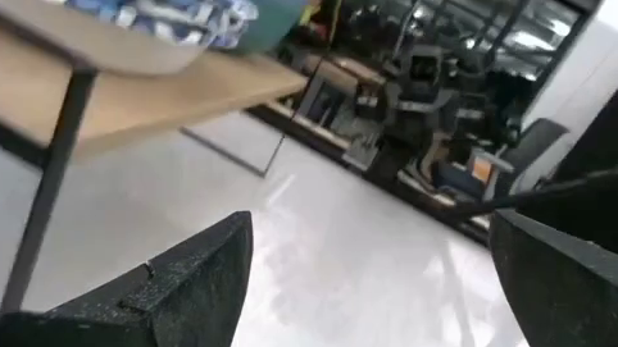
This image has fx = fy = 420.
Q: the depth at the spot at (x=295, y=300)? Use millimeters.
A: Roughly 388 mm.
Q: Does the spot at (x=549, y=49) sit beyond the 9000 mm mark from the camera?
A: No
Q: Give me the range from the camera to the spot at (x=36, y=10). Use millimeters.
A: About 204 mm from the camera.
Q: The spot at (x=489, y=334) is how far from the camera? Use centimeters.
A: Approximately 48.9 cm.
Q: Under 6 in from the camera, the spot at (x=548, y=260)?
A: Yes
